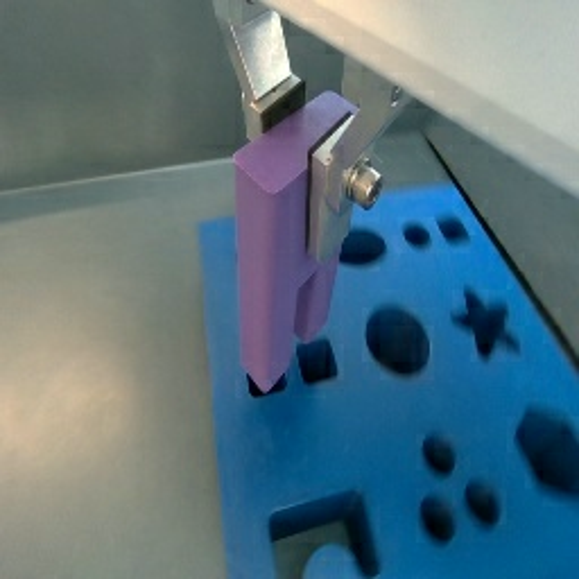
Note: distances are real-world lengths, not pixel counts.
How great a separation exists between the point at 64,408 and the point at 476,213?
15.95 inches

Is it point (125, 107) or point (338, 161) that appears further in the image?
point (125, 107)

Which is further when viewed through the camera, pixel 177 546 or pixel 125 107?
pixel 125 107

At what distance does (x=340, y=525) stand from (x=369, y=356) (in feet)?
0.262

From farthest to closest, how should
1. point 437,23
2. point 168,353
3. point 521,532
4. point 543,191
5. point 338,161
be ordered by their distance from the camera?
1. point 543,191
2. point 168,353
3. point 521,532
4. point 338,161
5. point 437,23

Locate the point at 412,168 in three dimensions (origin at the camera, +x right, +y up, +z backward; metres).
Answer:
(0.153, 0.107, -0.415)

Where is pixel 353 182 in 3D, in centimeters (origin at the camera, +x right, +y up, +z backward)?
(2.3, 2.7, -11.7)

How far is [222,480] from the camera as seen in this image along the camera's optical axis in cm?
18.5

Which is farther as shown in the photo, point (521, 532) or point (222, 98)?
point (222, 98)

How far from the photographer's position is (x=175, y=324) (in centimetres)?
29.3

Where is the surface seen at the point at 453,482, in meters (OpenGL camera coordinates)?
(0.092, -0.079, -0.190)

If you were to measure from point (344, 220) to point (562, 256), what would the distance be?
27.5 centimetres

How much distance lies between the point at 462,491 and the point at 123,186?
0.365 metres

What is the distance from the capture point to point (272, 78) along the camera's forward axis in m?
0.129

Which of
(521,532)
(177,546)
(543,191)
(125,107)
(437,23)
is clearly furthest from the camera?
(125,107)

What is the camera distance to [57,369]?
26.7cm

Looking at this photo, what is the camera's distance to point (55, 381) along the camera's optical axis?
262 mm

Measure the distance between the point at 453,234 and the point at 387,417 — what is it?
0.518 feet

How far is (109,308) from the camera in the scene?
11.70 inches

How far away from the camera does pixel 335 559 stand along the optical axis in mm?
168

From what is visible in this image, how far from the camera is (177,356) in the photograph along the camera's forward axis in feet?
0.911

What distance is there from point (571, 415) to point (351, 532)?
0.472ft

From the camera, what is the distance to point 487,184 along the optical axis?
1.214ft
